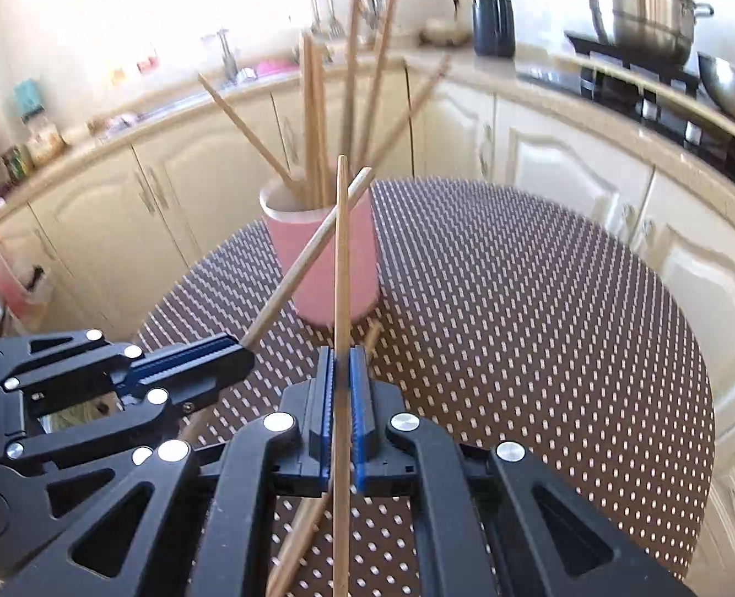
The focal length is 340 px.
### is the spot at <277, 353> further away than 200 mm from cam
Yes

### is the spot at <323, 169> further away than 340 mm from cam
No

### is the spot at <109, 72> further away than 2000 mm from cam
No

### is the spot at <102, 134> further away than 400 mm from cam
Yes

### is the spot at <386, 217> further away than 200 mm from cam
Yes

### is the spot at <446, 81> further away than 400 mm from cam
Yes

